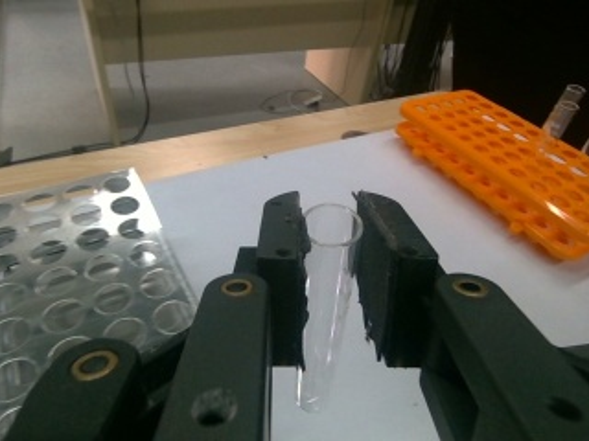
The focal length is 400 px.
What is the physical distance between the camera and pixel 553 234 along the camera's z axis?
36.2 centimetres

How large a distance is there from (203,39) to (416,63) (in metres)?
0.769

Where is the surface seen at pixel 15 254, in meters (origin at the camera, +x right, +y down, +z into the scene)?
(-0.154, 0.019, 0.215)

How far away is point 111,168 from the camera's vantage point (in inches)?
16.84

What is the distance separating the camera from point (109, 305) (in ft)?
0.650

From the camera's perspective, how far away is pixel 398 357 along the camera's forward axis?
8.6cm

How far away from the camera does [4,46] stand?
2159 millimetres

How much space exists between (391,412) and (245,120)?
1.673 m

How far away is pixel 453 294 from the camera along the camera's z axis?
2.81 inches

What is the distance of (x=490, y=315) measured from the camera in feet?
0.217

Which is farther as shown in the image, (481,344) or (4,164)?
(4,164)

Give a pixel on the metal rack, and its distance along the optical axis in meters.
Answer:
(70,276), 0.209 meters

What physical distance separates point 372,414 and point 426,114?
1.088 ft

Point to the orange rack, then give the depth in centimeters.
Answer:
(521, 173), 38.5 centimeters

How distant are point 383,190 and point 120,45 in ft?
4.206

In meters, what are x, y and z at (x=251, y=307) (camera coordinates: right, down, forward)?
(-0.007, 0.015, 0.068)

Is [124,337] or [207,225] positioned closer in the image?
[124,337]

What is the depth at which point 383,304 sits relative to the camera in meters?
0.084

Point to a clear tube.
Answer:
(326, 304)

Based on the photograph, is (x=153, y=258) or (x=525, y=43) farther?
(x=525, y=43)
